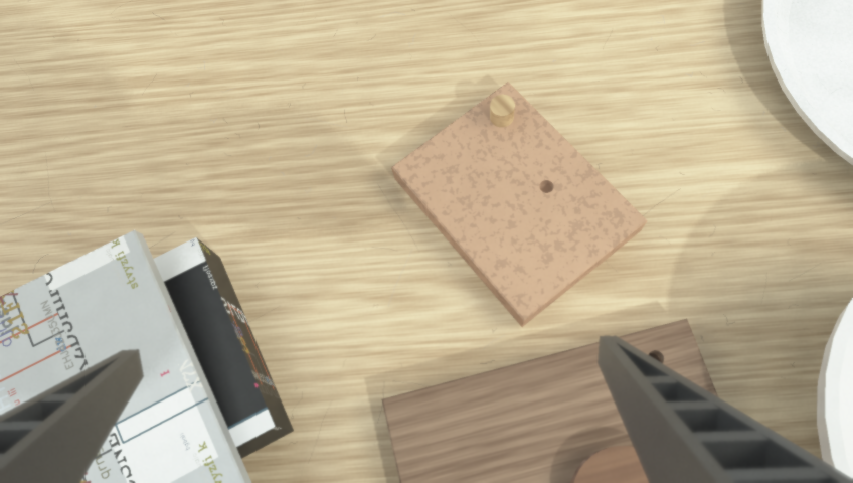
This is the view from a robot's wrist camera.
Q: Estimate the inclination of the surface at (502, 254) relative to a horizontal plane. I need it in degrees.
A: 0 degrees
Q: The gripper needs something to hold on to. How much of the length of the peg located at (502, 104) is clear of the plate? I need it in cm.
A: 0.7 cm
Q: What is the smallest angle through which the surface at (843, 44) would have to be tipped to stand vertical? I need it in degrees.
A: 90 degrees
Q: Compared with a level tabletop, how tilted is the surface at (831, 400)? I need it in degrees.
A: 0 degrees
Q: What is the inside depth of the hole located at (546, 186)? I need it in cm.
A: 0.3 cm
